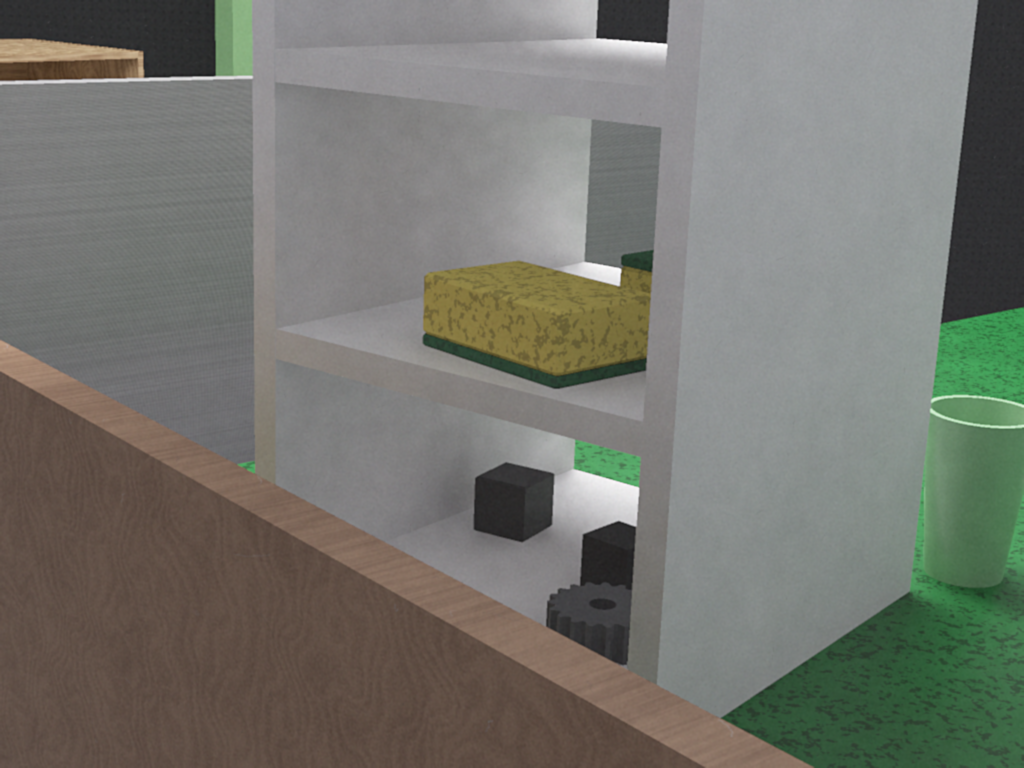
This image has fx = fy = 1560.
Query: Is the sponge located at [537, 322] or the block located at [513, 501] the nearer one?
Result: the sponge
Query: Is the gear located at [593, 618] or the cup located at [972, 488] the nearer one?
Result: the gear
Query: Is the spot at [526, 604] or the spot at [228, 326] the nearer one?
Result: the spot at [526, 604]
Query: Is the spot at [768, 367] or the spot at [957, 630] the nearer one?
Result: the spot at [768, 367]
